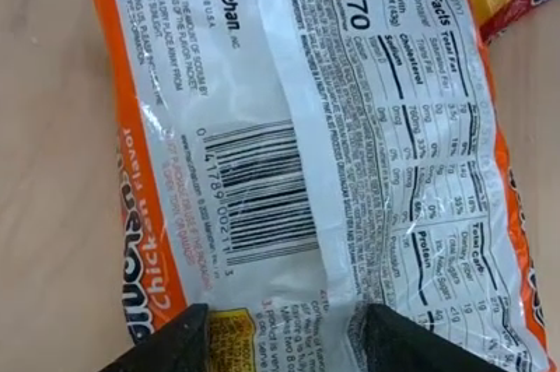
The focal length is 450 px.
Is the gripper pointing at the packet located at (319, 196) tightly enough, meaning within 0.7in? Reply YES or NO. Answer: NO
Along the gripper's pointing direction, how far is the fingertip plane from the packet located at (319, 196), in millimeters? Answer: About 5mm
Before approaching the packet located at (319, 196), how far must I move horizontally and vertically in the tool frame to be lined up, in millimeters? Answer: 8mm to the right / 30mm up
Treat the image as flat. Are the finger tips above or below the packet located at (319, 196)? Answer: Below
